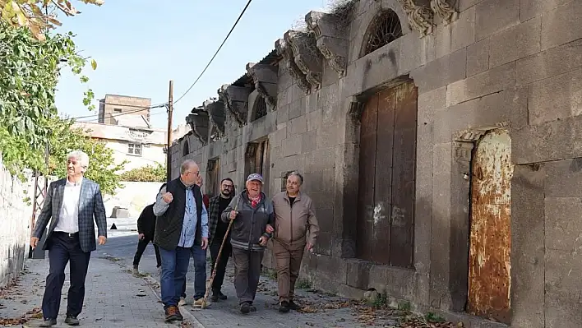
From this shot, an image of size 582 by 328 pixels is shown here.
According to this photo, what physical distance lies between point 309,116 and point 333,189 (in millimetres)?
1721

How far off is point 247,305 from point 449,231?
8.65ft

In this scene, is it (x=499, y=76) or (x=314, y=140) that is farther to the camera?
(x=314, y=140)

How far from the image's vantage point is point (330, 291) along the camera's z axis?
9.55 meters

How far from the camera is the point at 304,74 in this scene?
1094cm

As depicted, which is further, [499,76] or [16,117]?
[16,117]

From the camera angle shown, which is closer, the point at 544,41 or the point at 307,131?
the point at 544,41

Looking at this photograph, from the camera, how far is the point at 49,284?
6.19 metres

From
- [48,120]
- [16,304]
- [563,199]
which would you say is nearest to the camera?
[563,199]

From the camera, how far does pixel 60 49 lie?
8.34 m

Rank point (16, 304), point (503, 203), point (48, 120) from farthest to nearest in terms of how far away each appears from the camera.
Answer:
point (48, 120)
point (16, 304)
point (503, 203)

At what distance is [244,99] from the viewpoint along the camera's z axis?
1541cm

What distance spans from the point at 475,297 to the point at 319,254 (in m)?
3.95

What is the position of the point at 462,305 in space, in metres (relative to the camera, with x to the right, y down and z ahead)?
(1.87, 1.55, 6.64)

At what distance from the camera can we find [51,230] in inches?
248

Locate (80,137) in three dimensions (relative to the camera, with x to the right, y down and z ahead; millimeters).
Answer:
(-12682, -1588, 36656)

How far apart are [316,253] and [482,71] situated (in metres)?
5.01

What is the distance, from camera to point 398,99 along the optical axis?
27.6ft

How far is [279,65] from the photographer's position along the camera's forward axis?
12969 mm

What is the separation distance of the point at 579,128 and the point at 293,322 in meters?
3.80

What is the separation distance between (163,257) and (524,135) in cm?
407

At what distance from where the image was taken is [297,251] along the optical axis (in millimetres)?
7977

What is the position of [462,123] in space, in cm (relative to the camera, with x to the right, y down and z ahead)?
(186, -44, 661)
